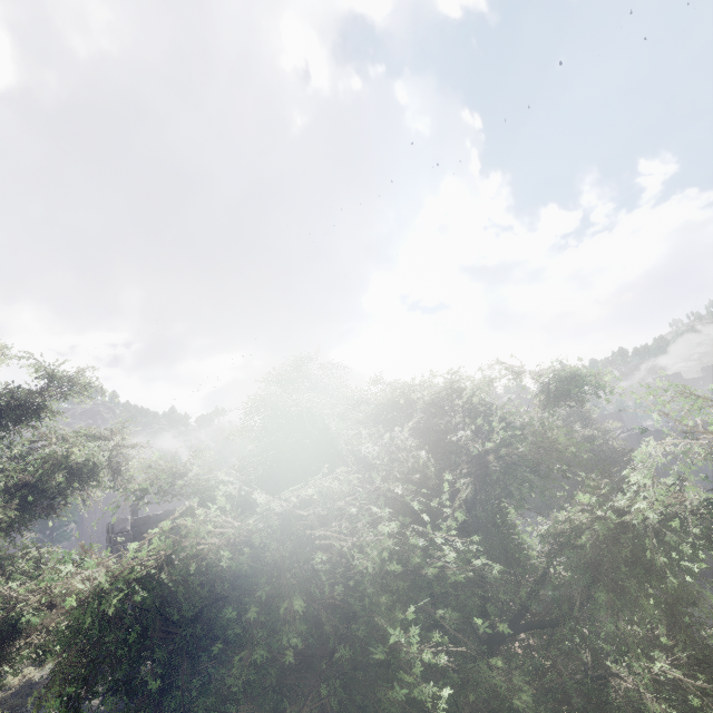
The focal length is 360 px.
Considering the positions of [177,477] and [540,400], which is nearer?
[540,400]

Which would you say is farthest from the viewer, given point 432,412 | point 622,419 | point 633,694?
point 622,419

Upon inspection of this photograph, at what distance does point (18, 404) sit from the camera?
7.00m

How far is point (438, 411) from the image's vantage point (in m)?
5.73

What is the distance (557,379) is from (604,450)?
13.7 m

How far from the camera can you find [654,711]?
11.1 ft

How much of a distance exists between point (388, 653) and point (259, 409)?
3.25 m

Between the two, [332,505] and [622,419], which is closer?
[332,505]

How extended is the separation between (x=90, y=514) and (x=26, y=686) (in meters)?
31.1

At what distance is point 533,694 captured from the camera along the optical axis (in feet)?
7.04

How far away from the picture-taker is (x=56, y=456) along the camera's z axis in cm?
677

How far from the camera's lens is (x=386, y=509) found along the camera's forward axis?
8.79 feet

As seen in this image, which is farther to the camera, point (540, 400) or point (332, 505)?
point (540, 400)

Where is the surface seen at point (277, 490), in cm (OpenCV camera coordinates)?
(-91, 156, 414)

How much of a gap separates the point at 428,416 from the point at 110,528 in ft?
47.9

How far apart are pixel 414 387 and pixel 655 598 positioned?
525 centimetres

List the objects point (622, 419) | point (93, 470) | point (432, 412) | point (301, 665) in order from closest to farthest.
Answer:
point (301, 665) < point (432, 412) < point (93, 470) < point (622, 419)

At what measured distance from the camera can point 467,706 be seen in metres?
2.19

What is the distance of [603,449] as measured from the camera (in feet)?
48.5

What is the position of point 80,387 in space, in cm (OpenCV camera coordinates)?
(-602, 67, 779)

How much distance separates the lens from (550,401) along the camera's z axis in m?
3.79

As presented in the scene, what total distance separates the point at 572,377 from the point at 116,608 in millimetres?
4308

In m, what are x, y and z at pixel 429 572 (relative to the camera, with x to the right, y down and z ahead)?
(0.56, 1.64, 2.72)
